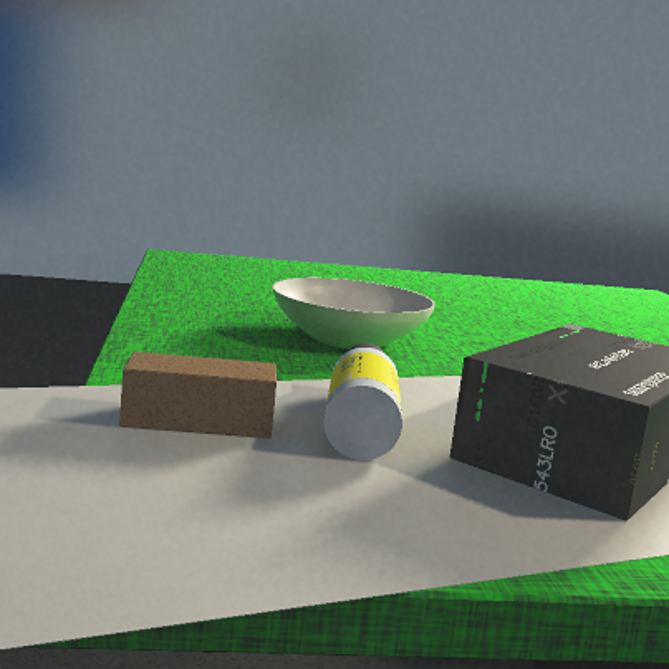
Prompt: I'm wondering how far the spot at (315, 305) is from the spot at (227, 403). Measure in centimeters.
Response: 19.9

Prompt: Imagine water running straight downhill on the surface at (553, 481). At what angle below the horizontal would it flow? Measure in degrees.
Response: 90

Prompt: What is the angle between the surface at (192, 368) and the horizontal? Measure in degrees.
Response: 2

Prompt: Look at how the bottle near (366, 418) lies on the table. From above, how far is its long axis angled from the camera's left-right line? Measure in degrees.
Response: 87

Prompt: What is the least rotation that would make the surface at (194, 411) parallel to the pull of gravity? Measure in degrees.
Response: 0

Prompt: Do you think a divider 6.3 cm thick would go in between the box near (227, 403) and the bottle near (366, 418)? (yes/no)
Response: no

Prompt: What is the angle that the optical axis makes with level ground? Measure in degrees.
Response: 14

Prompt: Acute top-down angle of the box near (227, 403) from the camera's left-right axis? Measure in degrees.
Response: 5

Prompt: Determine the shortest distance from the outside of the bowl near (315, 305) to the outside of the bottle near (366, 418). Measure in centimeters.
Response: 8.1

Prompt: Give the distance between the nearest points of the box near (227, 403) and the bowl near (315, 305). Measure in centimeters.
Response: 15.3

